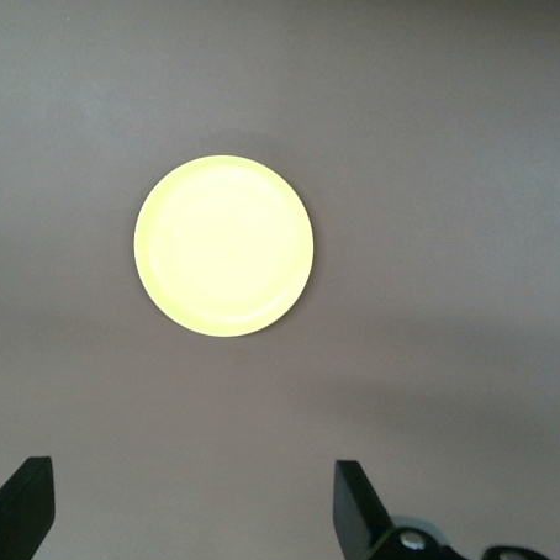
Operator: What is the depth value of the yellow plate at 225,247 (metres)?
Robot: 0.503 metres.
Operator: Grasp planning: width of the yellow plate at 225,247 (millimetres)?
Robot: 188 millimetres.
